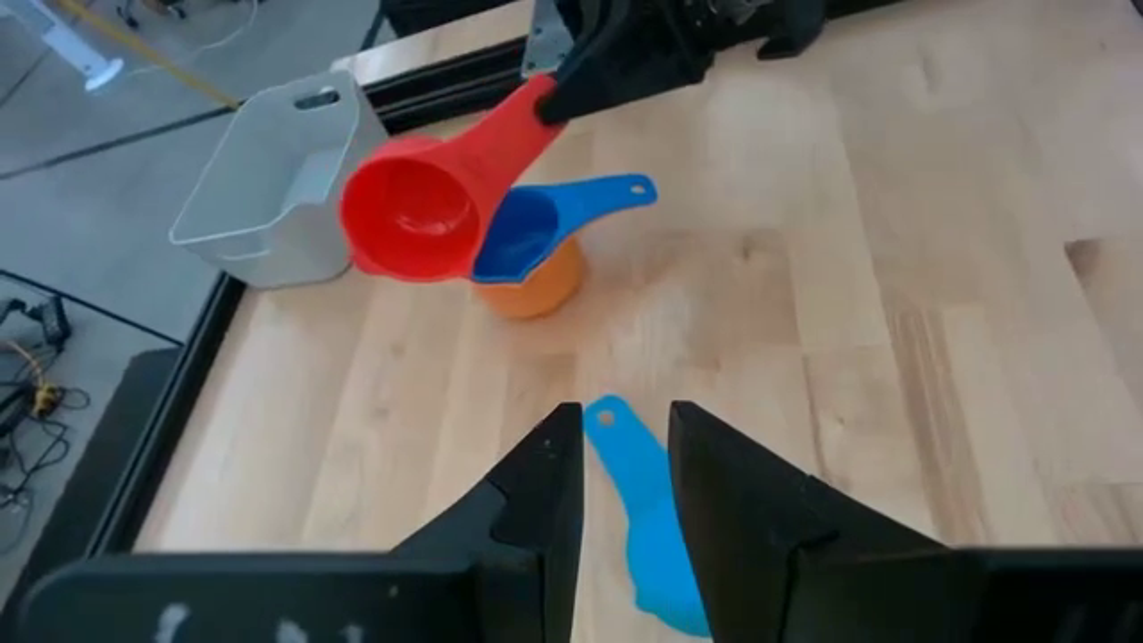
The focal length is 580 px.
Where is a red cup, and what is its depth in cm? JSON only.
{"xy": [422, 195], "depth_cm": 30.6}
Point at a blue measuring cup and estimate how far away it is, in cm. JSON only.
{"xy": [542, 215], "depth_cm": 39.1}
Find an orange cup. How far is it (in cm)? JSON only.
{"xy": [522, 300], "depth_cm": 38.6}
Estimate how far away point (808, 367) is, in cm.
32.6
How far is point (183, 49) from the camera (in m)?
3.49
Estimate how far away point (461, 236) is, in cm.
31.4
